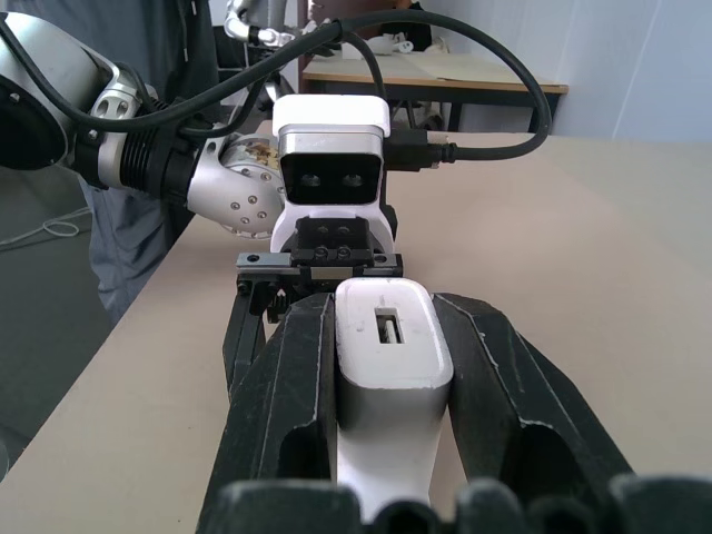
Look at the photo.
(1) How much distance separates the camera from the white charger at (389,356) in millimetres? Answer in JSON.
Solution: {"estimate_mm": 82}
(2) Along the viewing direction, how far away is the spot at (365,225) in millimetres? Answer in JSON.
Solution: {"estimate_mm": 205}
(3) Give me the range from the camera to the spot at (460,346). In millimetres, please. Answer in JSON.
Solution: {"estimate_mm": 79}
